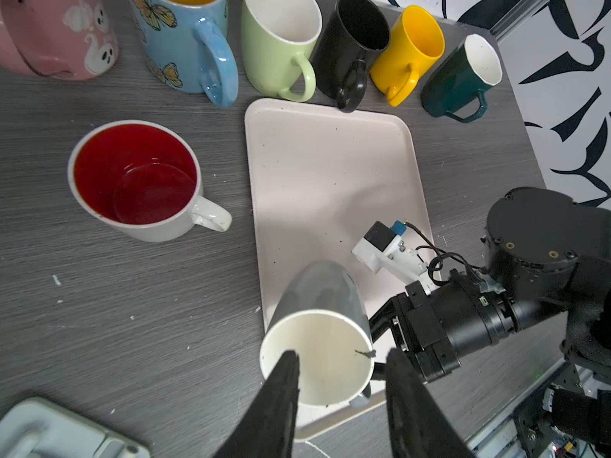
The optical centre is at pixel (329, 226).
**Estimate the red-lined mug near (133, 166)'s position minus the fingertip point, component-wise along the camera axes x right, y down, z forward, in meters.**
(-0.205, -0.100, 0.160)

